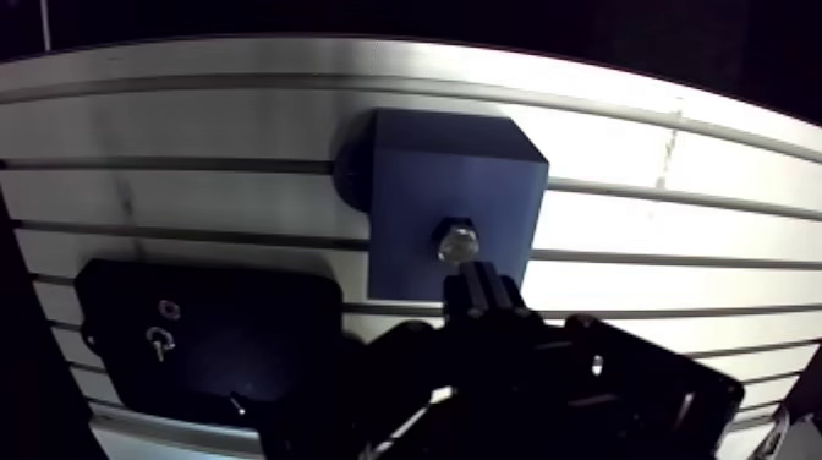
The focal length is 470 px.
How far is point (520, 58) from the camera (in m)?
0.232
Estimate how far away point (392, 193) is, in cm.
19.5
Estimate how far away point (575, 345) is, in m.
0.114
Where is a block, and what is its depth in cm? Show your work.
Pixel: (455, 196)
Edge pixels: (370, 203), (537, 211)
Apparent size = sqrt((537 - 370)^2 + (211 - 203)^2) = 167 px
Actual size ≈ 7.2 cm
Depth = focal length * actual size / apparent size = 470 * 7.2 / 167 = 20.3 cm
